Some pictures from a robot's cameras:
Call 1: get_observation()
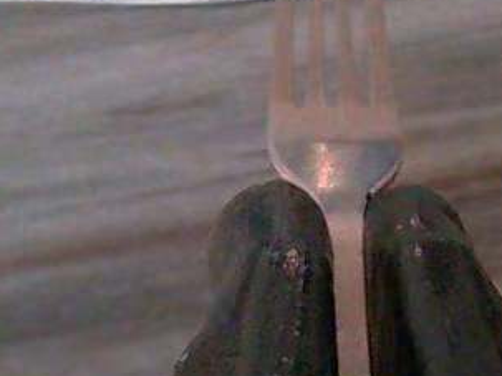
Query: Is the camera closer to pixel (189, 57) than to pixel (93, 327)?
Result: no
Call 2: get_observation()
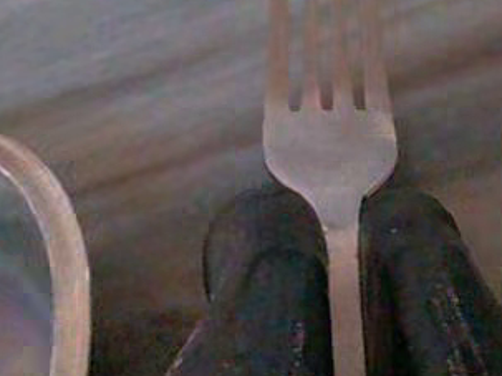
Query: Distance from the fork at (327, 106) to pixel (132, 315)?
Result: around 5.8 cm
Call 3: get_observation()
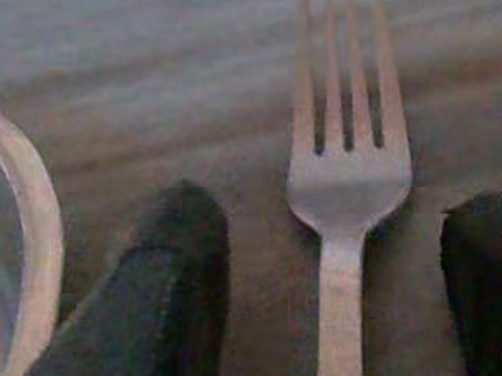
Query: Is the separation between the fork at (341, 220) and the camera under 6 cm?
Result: no
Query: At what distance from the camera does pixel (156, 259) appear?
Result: around 7.6 cm
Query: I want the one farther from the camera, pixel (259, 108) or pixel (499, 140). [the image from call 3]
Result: pixel (259, 108)
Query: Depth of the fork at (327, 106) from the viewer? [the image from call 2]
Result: around 14.2 cm
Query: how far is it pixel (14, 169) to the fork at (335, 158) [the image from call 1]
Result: around 11.7 cm
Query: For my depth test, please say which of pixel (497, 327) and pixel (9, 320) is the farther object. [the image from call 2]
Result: pixel (9, 320)
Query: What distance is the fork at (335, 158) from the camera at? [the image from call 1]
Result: around 12.7 cm
